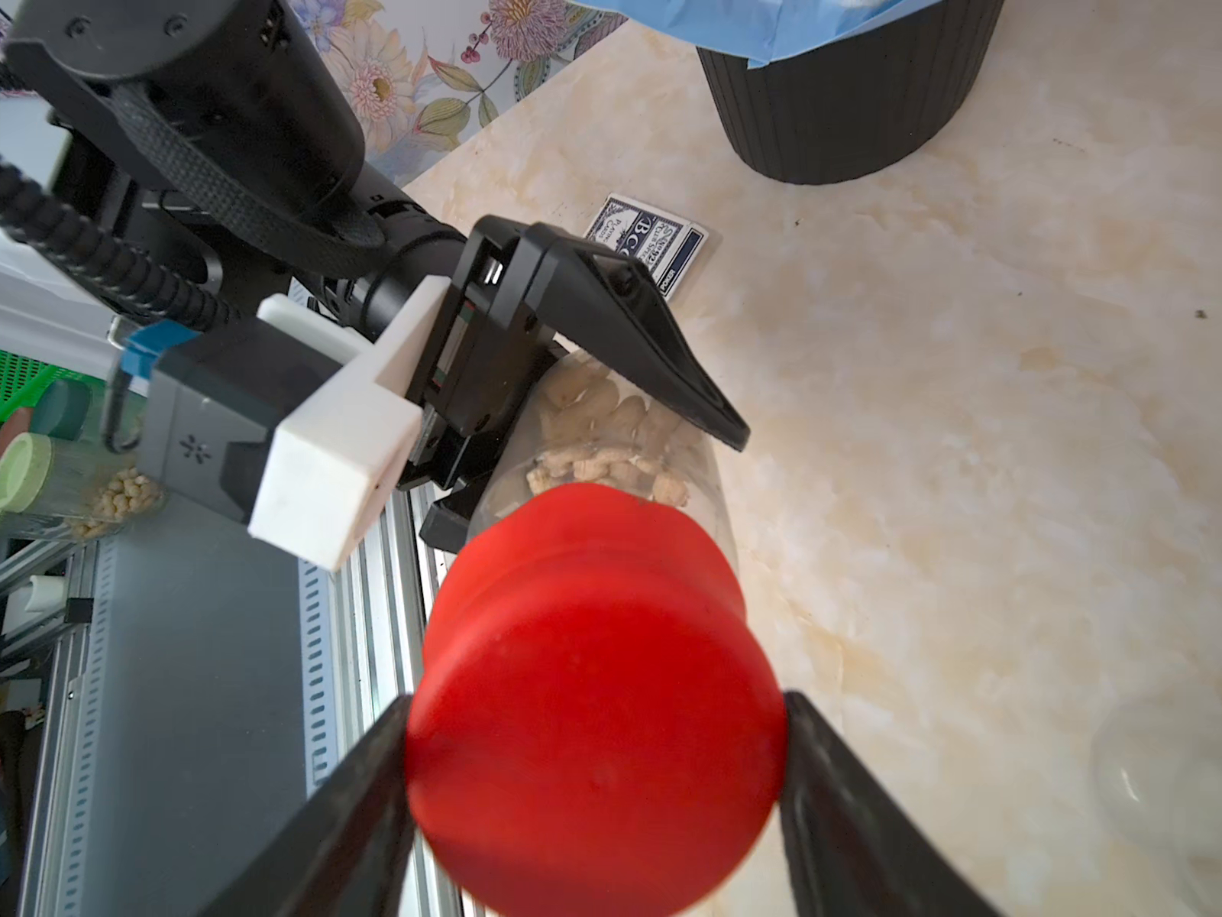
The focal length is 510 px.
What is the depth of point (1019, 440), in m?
0.300
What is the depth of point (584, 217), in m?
0.487
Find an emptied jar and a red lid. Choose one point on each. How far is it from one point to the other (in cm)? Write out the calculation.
Emptied jar: at (64, 479), depth: about 57.2 cm
Red lid: at (599, 717), depth: about 8.1 cm
Offset across the image: about 59.4 cm
Depth offset = 57.2 - 8.1 = 49.1 cm
Total distance = sqrt(offset across the image^2 + depth offset^2) = sqrt(59.4^2 + 49.1^2) = 77.1 cm
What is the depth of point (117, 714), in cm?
58.3
